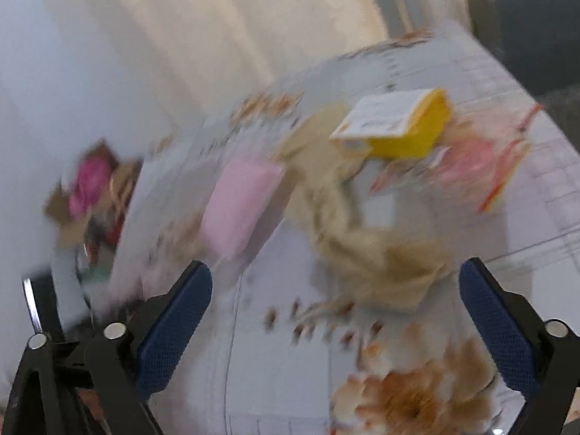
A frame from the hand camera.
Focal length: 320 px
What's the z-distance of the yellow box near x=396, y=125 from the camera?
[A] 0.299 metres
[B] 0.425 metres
[A]
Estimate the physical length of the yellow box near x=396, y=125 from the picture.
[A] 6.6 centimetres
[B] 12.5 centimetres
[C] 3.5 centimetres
[B]
